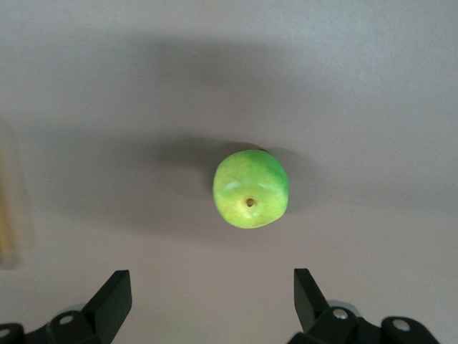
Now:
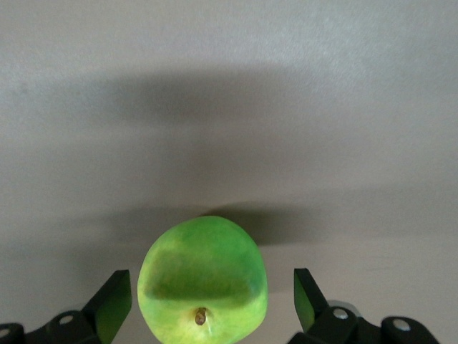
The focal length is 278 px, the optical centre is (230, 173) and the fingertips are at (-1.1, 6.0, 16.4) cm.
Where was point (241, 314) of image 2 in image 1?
[274, 204]
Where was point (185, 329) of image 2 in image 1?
[240, 207]
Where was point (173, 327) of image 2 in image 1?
[233, 204]
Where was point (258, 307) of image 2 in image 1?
[283, 203]
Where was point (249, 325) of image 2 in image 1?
[277, 212]
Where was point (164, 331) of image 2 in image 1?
[228, 205]
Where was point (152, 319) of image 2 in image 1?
[222, 197]
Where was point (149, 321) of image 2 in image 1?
[219, 198]
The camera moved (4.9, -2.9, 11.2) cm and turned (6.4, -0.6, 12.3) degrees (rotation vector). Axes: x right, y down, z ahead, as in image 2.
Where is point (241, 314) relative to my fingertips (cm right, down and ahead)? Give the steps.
In image 1: (274, 204)
Lens distortion: small
Corrected for the turn = (274, 204) rotated by (-6.4, 0.6, -12.3) degrees = (287, 225)
Parallax in y = 225 - 314 = -89 px
Pixels from centre = 225 - 173 = 52 px
Depth = (focal length * move down - pixels from centre * move ahead) / parallax = (278 * (-2.9) - 52 * 11.2) / (-89) = (-806.2 - 582.4) / (-89) = -1388.6 / (-89) = 15.6 cm
Right of the camera = (x - centre x) * depth / focal length = (241 - 230) * 15.6 / 278 = 0.6 cm
Down from the camera = (y - centre y) * depth / focal length = (314 - 173) * 15.6 / 278 = 7.9 cm
Offset = (right, down, depth) - fingertips = (0.6, 7.9, 15.6) - (-1.1, 6.0, 16.4) = (1.7, 1.9, -0.8) cm
Between the fingers? no
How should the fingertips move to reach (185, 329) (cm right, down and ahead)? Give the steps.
In image 1: (240, 207)
Lens distortion: small
Corrected for the turn = (240, 207) rotated by (-6.4, 0.6, -12.3) degrees = (254, 236)
Parallax in y = 236 - 329 = -93 px
Pixels from centre = 236 - 173 = 63 px
Depth = (focal length * move down - pixels from centre * move ahead) / parallax = (278 * (-2.9) - 63 * 11.2) / (-93) = (-806.2 - 705.6) / (-93) = -1511.8 / (-93) = 16.3 cm
Right of the camera = (x - centre x) * depth / focal length = (185 - 230) * 16.3 / 278 = -2.6 cm
Down from the camera = (y - centre y) * depth / focal length = (329 - 173) * 16.3 / 278 = 9.1 cm
Offset = (right, down, depth) - fingertips = (-2.6, 9.1, 16.3) - (-1.1, 6.0, 16.4) = (-1.5, 3.1, -0.1) cm
Between the fingers? no
